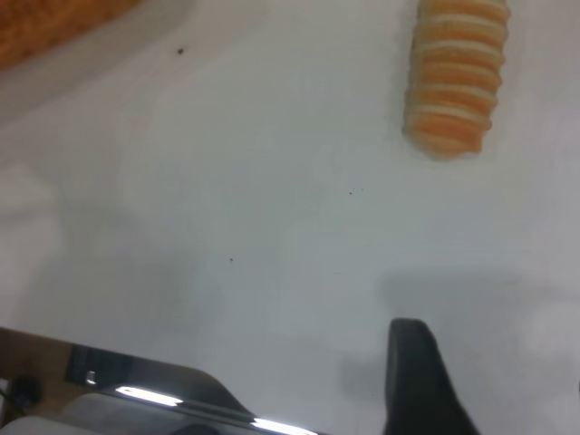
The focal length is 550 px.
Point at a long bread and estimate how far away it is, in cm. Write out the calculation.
Location: (458, 78)
Opposite edges: (410, 71), (501, 83)
Apparent size = √((501 − 410)² + (83 − 71)²) = 92 px
Physical size ≈ 6.2 cm
Depth = focal length × physical size / apparent size = 550 × 6.2 / 92 = 37.1 cm
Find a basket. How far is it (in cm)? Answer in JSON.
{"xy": [54, 27], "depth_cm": 44.7}
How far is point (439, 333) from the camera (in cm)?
39.5
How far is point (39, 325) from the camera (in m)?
0.435
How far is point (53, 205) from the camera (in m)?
0.445
